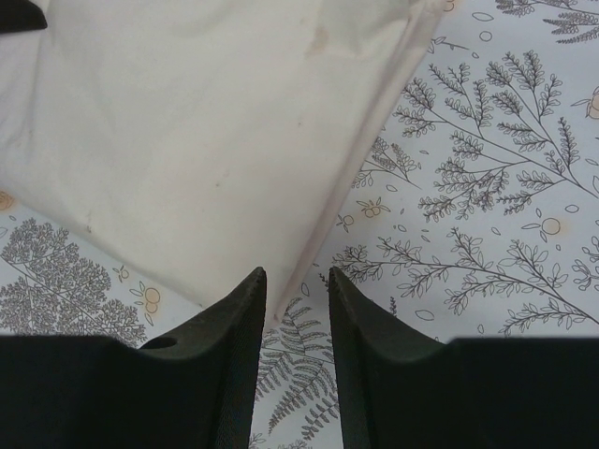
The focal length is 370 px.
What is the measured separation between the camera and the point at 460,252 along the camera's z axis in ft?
0.667

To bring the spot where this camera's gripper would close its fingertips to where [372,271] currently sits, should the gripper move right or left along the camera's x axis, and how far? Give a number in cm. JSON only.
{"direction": "right", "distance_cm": 4.4}

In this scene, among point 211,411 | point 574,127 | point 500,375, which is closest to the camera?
point 500,375

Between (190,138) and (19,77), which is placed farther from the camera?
(19,77)

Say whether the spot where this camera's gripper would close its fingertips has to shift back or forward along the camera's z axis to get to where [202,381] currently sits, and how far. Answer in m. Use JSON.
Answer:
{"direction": "back", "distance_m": 0.094}

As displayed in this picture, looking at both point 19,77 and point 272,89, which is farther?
point 19,77

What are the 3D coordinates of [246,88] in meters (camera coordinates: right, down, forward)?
(-0.031, -0.080, 0.210)

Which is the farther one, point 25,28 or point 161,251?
point 25,28

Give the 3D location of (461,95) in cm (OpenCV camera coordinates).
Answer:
(9.1, -7.4, 20.4)

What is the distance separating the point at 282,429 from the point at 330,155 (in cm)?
16.6

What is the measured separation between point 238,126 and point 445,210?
0.414ft

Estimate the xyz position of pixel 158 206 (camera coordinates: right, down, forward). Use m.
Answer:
(-0.080, -0.013, 0.208)

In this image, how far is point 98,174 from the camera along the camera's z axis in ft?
0.709

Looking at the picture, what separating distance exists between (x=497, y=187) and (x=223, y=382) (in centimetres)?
18.8

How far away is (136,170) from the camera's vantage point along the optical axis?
0.694 feet

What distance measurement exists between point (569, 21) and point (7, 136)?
1.106ft

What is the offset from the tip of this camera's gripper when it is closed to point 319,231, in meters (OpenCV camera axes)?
(0.013, -0.017, 0.065)

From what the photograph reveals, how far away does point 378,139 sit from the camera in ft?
0.698

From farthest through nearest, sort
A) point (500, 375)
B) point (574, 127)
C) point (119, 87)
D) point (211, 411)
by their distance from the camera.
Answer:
point (119, 87) → point (574, 127) → point (211, 411) → point (500, 375)

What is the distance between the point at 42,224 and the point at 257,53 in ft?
0.623

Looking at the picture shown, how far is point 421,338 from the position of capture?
7.8 cm

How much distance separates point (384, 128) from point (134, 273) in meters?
0.183

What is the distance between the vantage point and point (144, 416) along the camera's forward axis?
4.3 centimetres

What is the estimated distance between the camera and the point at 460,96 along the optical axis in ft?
0.670

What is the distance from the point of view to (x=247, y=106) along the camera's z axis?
20.9cm

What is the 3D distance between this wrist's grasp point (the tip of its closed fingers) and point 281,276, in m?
0.059

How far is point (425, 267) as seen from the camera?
207 mm
